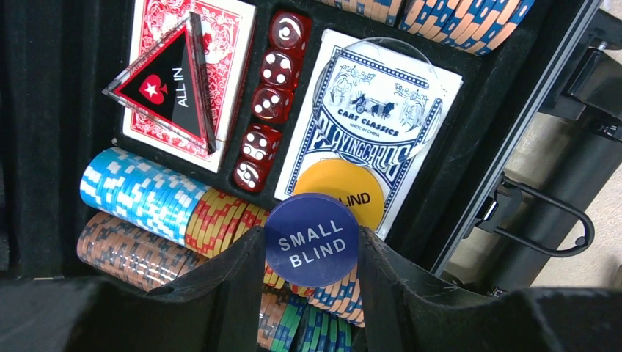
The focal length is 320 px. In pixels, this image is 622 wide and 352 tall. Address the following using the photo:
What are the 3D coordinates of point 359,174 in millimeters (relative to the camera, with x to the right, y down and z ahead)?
(21, -3, 156)

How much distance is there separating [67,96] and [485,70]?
202 mm

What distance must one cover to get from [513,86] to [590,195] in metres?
0.073

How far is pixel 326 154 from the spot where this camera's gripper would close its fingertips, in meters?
0.042

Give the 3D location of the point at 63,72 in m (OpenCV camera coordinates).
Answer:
(-0.127, -0.054, 0.158)

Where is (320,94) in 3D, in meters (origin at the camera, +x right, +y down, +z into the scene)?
(0.001, -0.040, 0.149)

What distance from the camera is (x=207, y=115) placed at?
16.9 cm

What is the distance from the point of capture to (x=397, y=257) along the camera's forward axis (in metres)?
0.098

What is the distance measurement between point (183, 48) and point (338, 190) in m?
0.105

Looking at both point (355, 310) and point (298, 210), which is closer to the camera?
point (298, 210)

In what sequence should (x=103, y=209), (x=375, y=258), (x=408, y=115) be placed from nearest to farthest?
(x=375, y=258), (x=408, y=115), (x=103, y=209)

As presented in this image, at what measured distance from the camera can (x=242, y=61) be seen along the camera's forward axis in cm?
16.1

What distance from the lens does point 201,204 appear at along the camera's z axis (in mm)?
175

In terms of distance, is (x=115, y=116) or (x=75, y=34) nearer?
(x=75, y=34)

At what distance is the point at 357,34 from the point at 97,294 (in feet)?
0.458

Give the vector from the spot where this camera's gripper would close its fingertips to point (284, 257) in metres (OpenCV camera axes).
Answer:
(-0.013, 0.010, 0.001)

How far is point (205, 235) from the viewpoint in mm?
172

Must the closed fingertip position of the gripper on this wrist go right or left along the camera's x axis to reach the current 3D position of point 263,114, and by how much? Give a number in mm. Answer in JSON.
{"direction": "left", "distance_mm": 26}

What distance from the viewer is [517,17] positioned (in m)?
0.111

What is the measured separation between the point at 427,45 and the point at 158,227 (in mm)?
166

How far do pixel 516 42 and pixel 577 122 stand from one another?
60 millimetres

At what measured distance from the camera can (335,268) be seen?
0.150 metres

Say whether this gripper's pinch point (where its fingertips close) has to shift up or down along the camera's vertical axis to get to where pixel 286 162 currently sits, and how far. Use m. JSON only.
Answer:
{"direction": "up", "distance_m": 0.036}

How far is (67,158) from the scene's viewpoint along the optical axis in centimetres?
17.8

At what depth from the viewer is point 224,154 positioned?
18.0cm

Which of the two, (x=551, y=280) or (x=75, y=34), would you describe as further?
(x=551, y=280)

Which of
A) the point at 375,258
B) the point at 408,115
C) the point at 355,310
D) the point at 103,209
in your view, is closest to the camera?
the point at 375,258
